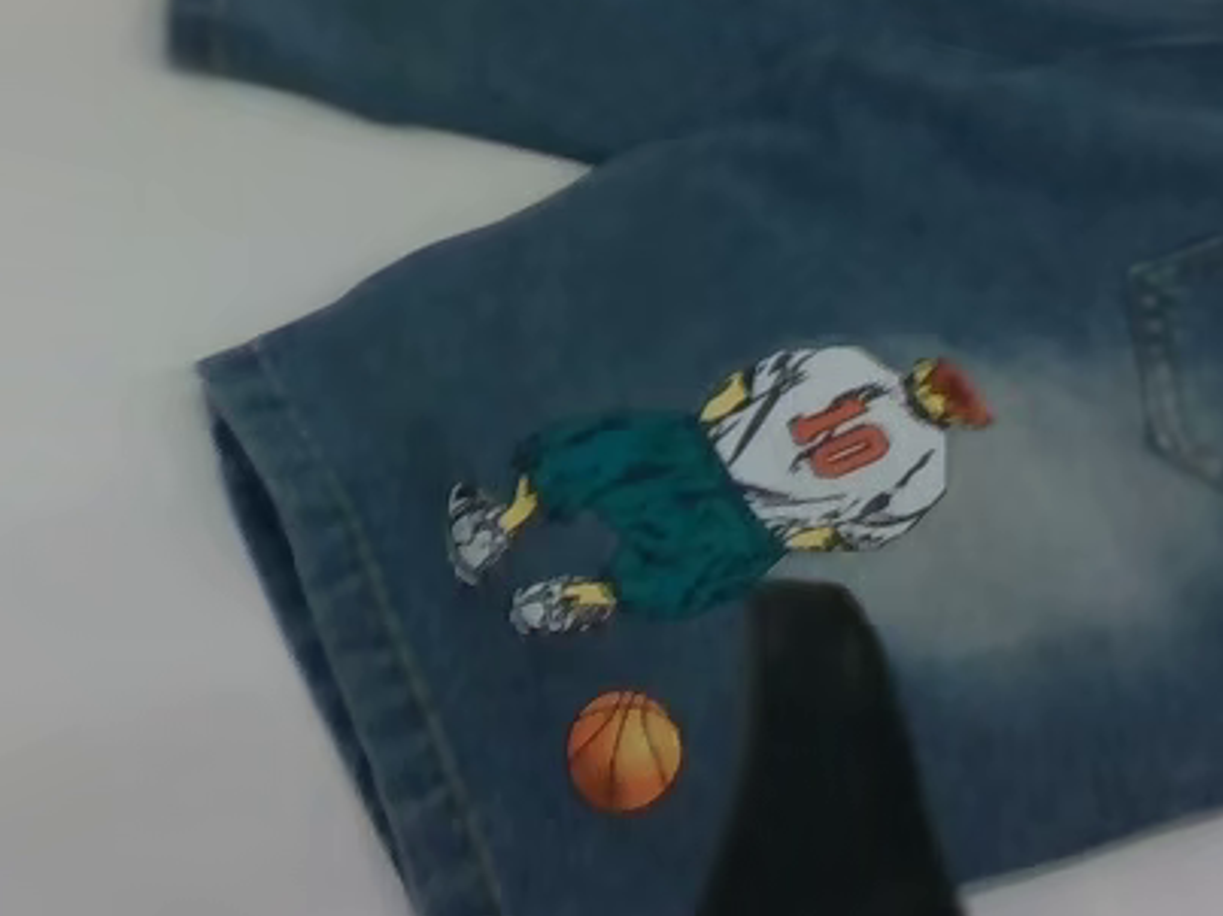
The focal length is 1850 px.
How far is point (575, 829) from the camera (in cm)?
43.9
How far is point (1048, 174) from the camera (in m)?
0.580
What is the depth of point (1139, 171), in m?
0.584
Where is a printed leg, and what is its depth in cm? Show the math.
Location: (556, 605)
Opposite edges: (514, 605), (614, 605)
Span in pixels = 614 - 514 = 100 px
Physical span ≈ 2.5 cm
Distance = focal length * physical span / span in pixels = 1850 * 2.5 / 100 = 46.2 cm
